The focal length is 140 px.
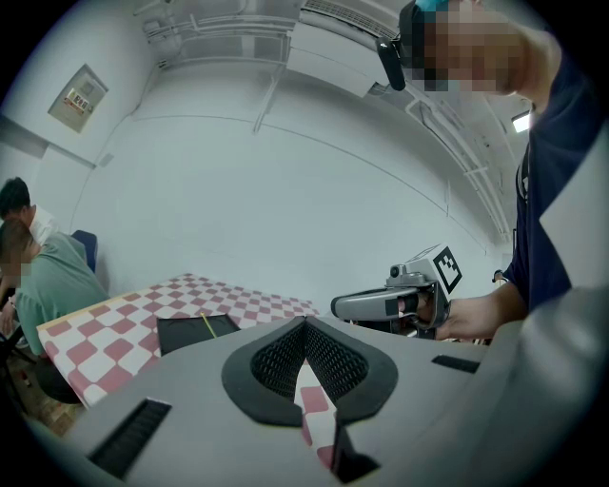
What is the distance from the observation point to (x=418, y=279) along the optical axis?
0.15 metres

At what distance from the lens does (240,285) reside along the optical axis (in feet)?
3.33

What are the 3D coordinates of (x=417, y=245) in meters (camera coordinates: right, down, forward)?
(1.269, 0.020, 1.366)

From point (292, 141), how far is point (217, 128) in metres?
0.70

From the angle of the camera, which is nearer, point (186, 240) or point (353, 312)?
point (353, 312)

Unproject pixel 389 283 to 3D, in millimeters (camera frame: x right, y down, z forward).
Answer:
(139, 65, 209)

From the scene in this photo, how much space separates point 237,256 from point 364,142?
162.7 cm

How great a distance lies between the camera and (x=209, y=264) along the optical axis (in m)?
0.97

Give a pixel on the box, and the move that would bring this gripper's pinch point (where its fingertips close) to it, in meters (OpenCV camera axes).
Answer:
(186,335), offset (-0.341, 0.205, 0.187)

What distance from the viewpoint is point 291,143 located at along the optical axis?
3.588 feet

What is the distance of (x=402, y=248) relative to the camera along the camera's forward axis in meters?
1.32

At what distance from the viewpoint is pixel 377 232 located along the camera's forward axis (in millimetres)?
1249

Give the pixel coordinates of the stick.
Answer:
(208,326)

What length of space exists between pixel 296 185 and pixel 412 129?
78.97 inches

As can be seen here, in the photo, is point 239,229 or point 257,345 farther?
point 239,229

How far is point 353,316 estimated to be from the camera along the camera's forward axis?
0.15 meters

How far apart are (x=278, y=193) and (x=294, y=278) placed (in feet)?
2.21

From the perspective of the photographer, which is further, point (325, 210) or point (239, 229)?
point (325, 210)

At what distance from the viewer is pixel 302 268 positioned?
1.11 m
